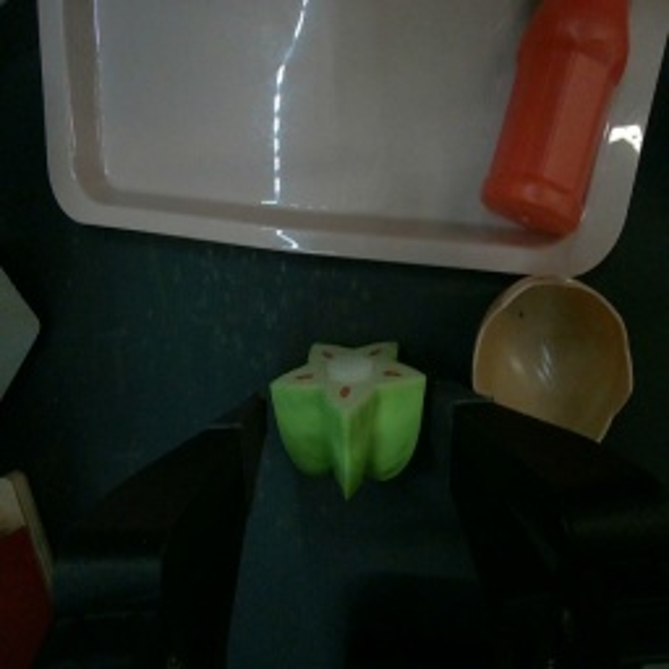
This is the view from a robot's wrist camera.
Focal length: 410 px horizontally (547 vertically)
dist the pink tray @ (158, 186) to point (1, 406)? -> 4.4in
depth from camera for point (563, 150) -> 4.6in
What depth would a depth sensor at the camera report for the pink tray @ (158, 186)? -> 6.5in
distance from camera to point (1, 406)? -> 7.4in
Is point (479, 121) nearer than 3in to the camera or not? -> no
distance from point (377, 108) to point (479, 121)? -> 1.4in
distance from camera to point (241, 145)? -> 6.2in
